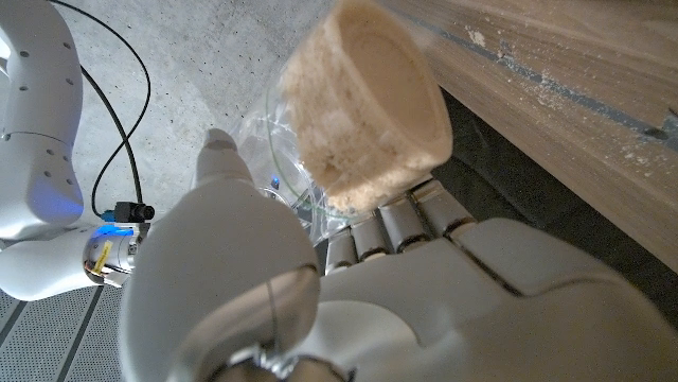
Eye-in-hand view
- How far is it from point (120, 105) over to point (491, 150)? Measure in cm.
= 112.6
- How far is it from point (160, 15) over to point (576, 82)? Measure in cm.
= 94.5
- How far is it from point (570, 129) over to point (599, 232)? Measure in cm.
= 21.1
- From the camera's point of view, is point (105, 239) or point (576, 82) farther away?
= point (105, 239)
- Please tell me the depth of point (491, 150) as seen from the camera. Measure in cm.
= 56.8
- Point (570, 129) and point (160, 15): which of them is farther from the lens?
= point (160, 15)
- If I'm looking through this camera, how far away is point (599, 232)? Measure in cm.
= 38.5
